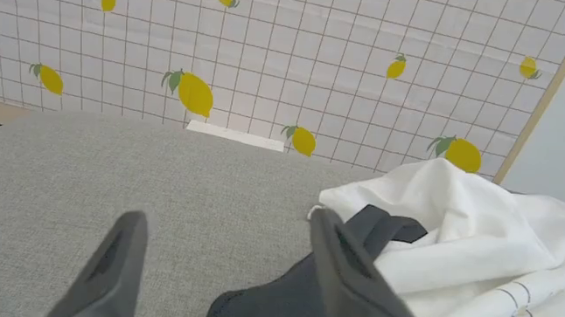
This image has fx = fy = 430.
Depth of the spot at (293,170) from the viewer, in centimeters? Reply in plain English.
Seen from the camera, the spot at (293,170) lies at a depth of 42.7cm.

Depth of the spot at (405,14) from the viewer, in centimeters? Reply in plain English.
Seen from the camera, the spot at (405,14) lies at a depth of 86.6cm.

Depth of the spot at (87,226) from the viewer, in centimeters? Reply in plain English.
Seen from the camera, the spot at (87,226) lies at a depth of 28.1cm.

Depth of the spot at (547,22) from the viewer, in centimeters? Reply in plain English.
Seen from the camera, the spot at (547,22) lies at a depth of 86.3cm.

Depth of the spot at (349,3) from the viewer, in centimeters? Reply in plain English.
Seen from the camera, the spot at (349,3) lies at a depth of 85.9cm.

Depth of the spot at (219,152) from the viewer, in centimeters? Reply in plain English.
Seen from the camera, the spot at (219,152) lies at a depth of 42.3cm.

